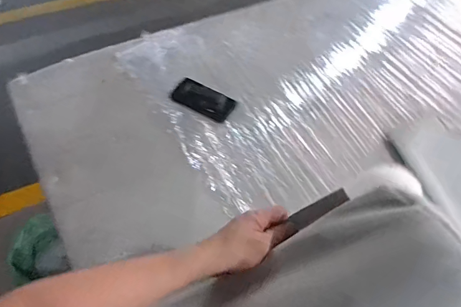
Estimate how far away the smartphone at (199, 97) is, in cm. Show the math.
Opposite edges: (175, 87), (230, 113)
True span across the view ≈ 16.3 cm
Span in pixels = √((230 − 175)² + (113 − 87)²) = 61 px
Focal length ≈ 380 px
Distance from the camera = focal length × true span / span in pixels = 380 × 16.3 / 61 = 101.5 cm
